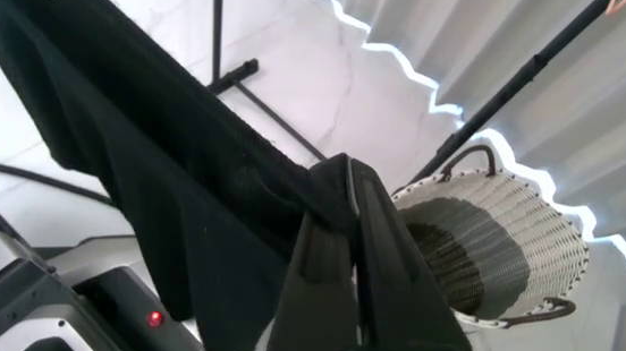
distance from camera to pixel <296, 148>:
127.0 cm
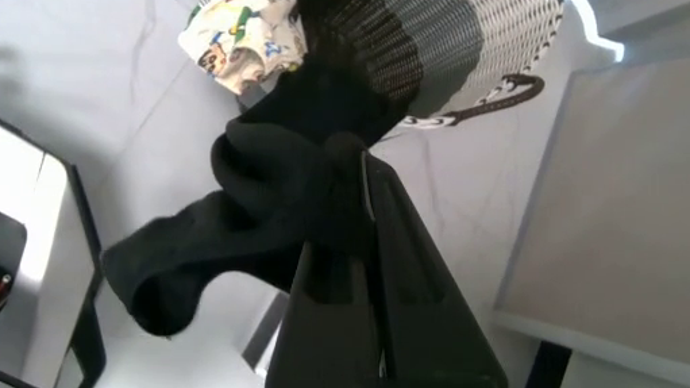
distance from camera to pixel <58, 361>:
55.4 cm
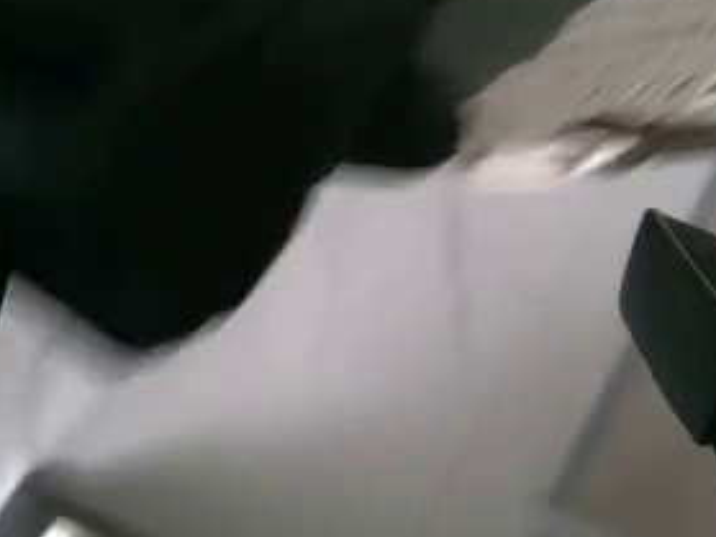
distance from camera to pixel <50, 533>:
59.1 cm
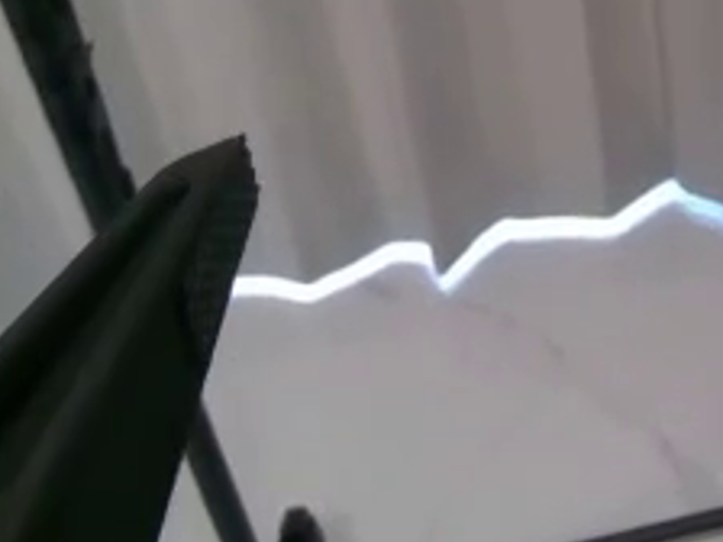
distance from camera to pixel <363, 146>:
132.0 cm
